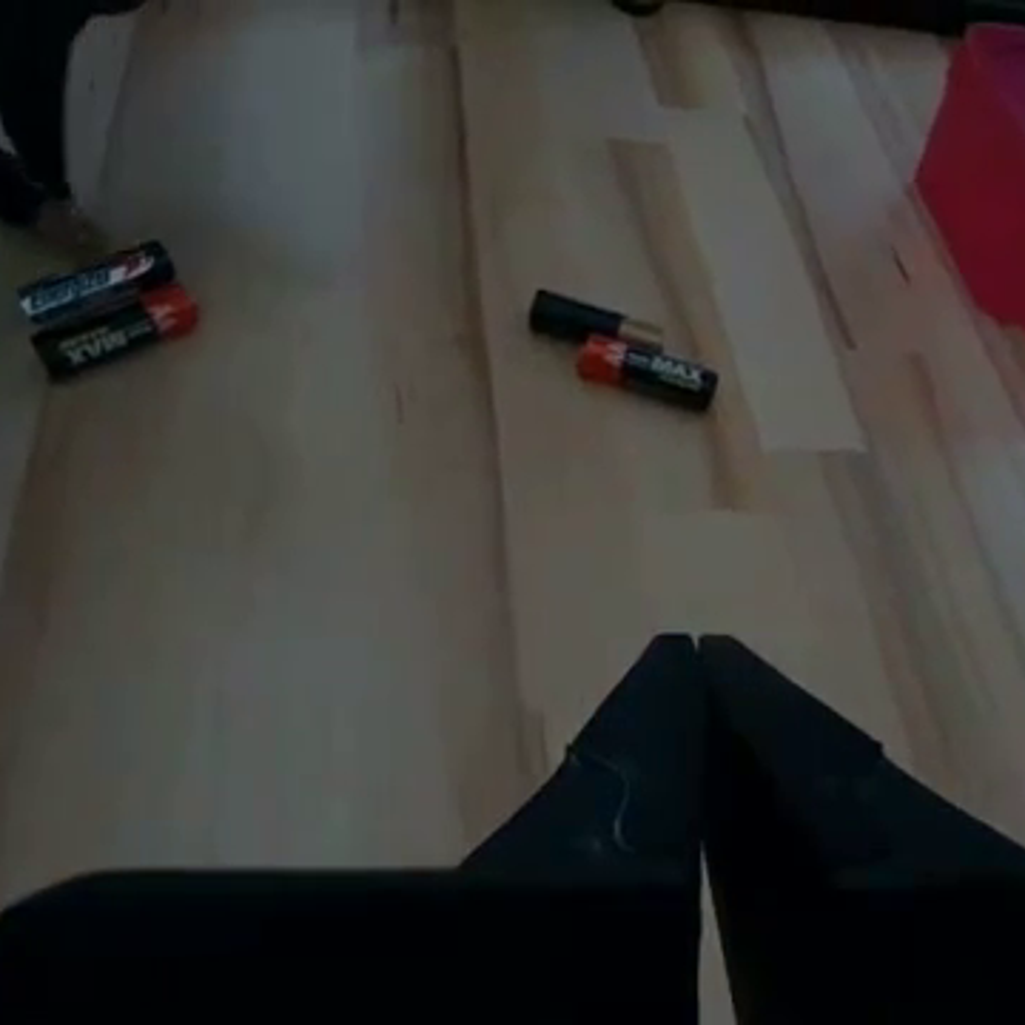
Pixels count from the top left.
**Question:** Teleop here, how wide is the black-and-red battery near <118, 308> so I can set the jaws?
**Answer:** I'd say 0.032 metres.

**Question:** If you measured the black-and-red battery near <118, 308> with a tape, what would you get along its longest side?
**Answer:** About 0.045 metres.

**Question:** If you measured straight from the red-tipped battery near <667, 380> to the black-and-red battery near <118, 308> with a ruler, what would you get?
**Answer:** 0.178 metres or so.

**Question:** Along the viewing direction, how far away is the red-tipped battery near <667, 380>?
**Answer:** I'd estimate 0.319 metres.

